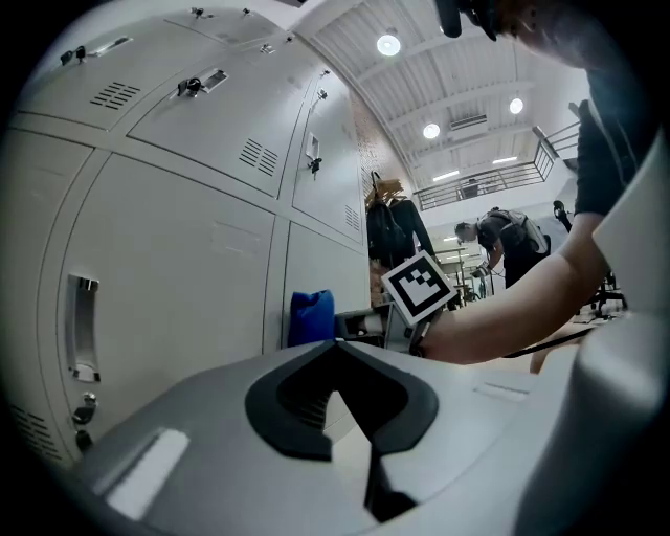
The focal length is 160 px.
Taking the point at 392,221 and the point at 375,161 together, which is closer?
the point at 392,221

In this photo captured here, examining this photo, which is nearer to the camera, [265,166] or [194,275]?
[194,275]

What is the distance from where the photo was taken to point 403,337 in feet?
0.502

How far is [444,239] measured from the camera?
3.081m

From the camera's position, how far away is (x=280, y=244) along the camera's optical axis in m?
0.250

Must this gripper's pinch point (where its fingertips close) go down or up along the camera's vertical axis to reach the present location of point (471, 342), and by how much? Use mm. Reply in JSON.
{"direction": "down", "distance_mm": 31}

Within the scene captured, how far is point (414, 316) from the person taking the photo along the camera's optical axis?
0.496 ft

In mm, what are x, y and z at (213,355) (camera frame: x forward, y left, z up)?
(147, 147, -107)

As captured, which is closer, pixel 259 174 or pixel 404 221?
pixel 259 174

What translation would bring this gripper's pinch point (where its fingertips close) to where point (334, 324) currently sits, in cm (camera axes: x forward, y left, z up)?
(9.3, 0.9, -2.4)

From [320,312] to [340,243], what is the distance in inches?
8.65

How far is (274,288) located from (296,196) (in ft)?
0.607

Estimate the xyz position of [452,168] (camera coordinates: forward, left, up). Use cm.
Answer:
(302.8, -292.4, 246.0)

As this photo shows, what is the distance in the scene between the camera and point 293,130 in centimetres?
31.1

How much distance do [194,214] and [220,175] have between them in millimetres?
73

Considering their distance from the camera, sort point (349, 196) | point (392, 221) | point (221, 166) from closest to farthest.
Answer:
point (221, 166) < point (349, 196) < point (392, 221)

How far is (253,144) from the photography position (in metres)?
0.226

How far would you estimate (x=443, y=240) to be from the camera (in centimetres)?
310.2

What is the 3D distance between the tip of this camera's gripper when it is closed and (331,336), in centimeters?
9.4

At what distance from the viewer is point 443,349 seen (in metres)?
0.143

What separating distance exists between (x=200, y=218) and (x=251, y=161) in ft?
0.450

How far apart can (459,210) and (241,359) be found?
3.789 meters

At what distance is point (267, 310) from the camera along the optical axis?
216 mm

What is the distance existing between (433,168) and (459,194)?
91.5cm

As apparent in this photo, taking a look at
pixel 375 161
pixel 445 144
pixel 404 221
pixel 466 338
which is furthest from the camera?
pixel 445 144

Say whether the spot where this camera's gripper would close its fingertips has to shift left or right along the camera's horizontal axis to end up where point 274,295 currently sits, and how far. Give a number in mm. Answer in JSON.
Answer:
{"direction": "left", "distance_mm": 100}

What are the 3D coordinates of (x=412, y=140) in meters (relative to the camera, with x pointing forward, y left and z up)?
(2.869, -1.791, 2.912)
